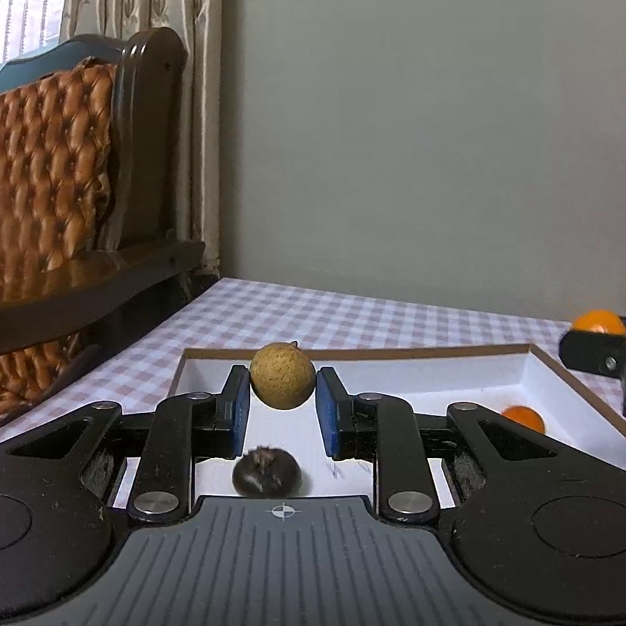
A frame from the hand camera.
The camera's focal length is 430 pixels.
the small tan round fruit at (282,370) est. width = 2.2 cm.
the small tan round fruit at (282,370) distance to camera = 14.3 cm.
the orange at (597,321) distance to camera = 16.2 cm.
